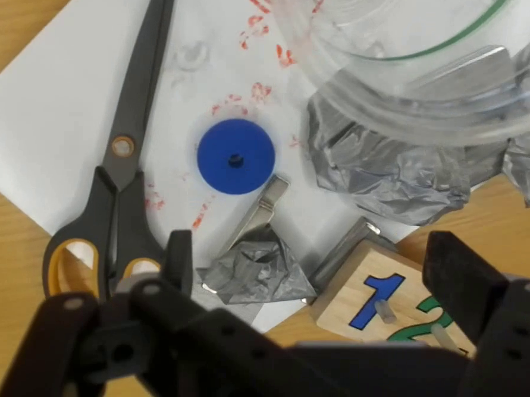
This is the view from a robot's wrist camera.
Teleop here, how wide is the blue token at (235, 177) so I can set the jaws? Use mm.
Approximately 37 mm.
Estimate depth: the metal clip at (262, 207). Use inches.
Roughly 9 in.
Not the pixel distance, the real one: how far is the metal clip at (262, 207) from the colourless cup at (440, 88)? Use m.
Best guess: 0.10 m.
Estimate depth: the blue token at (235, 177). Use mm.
It's roughly 211 mm from the lens.
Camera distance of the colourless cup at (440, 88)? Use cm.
20 cm, roughly.
